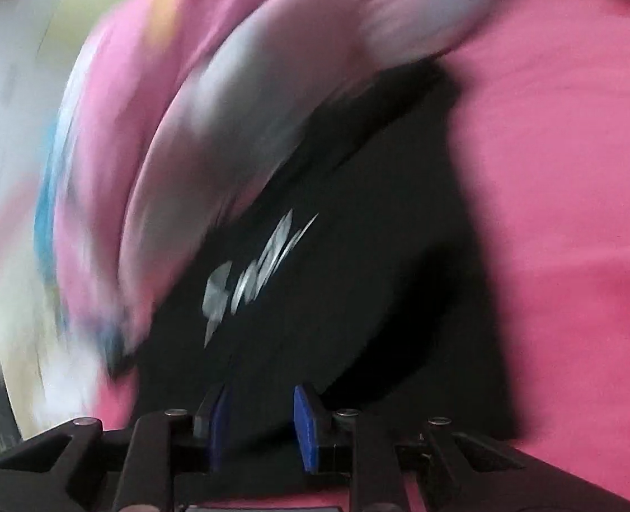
Tell me how far into the scene the surface at column 585, row 184 sits, measured from the camera.
A) 7.3 cm
B) 15.0 cm
C) 3.6 cm
D) 30.4 cm
B) 15.0 cm
Is the surface at column 523, row 266 located more distant from the camera compared to the surface at column 90, row 338?
A) No
B) Yes
A) No
Find the depth of the surface at column 428, row 46.
A) 17.4 cm
B) 35.2 cm
C) 4.3 cm
D) 8.6 cm
B) 35.2 cm
